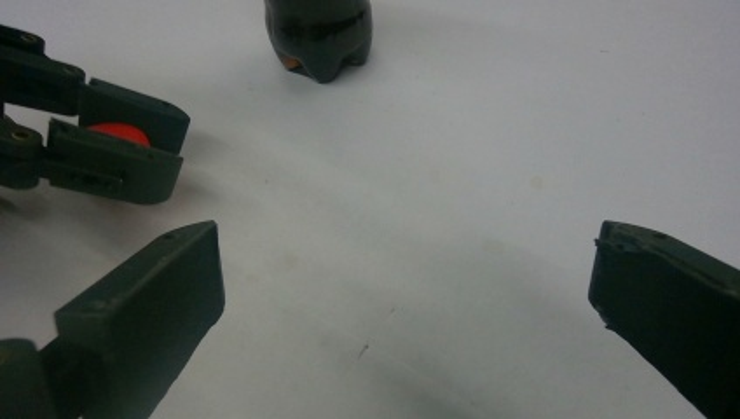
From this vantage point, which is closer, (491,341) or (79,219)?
(491,341)

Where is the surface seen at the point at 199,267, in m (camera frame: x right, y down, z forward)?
(-0.036, 0.013, 0.080)

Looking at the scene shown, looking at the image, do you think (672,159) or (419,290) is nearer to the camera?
(419,290)

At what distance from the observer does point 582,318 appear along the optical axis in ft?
0.466

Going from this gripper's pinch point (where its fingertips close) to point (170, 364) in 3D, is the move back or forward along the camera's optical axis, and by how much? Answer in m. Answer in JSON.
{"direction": "back", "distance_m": 0.042}

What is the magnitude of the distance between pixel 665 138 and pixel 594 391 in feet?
0.446

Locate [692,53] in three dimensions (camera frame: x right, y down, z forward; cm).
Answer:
(19.3, -9.3, 22.6)

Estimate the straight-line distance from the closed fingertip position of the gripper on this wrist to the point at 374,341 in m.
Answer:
0.054

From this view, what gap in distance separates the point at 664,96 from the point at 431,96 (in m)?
0.126

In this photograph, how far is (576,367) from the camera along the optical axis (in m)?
0.133

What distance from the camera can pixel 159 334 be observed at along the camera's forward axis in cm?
6.8

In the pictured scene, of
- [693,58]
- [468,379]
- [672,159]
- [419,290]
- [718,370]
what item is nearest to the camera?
[718,370]

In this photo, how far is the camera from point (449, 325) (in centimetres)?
14.4

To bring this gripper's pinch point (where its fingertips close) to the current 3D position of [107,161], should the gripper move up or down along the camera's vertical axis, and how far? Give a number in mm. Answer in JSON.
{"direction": "up", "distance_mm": 24}

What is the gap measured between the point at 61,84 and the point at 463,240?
0.184 metres

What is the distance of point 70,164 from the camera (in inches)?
5.33

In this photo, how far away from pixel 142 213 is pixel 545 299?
7.34 inches

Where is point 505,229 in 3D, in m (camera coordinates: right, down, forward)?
(0.060, 0.009, 0.166)

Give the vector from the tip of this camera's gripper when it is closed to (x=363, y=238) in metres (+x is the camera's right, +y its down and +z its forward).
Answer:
(-0.011, 0.006, 0.056)

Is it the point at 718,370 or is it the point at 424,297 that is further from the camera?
the point at 424,297

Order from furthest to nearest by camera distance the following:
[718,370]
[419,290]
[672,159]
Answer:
[672,159], [419,290], [718,370]

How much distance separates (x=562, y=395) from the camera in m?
0.128

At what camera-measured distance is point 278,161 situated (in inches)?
7.81

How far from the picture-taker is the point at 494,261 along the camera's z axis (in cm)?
15.8

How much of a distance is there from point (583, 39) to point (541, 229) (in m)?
0.153

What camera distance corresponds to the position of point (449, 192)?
0.180 meters

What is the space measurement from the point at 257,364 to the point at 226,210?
0.248ft
